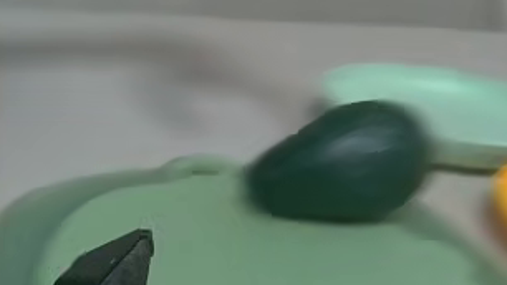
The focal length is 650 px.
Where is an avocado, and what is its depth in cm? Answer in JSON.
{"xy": [355, 164], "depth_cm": 29.2}
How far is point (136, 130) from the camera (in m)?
0.386
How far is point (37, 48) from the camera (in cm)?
51.7
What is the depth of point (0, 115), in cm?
38.2
